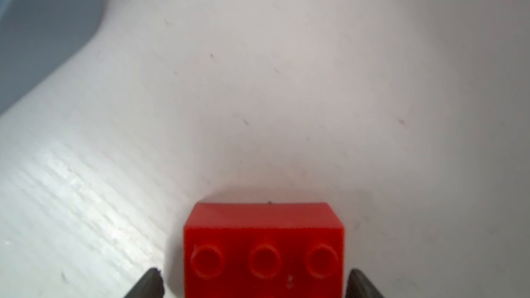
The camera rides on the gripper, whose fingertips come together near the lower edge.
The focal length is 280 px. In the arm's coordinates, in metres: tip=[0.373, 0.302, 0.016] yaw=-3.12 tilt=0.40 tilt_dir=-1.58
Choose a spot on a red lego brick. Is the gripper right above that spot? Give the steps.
Red lego brick: pixel (263, 266)
Spot straight below the gripper: (249, 284)
Gap right in the image ≈ 0.003 m
Gap up in the image ≈ 0.015 m
Image right, in the arm's axes = (cos(yaw), sin(yaw)) = (cos(-3.12), sin(-3.12)) = (-1.000, -0.022)
Image up, in the arm's axes = (-sin(yaw), cos(yaw)) = (0.022, -1.000)
Move = gap right · image right + gap up · image up = 0.003 · (-1.000, -0.022) + 0.015 · (0.022, -1.000) = (-0.003, -0.015) m
New position = tip + move = (0.373, 0.302) + (-0.003, -0.015) = (0.370, 0.287) m
Distance to move = √((-0.003)² + (-0.015)²) = 0.015 m
Lined up (within 0.02 m)? 0.015 < 0.02, so yes
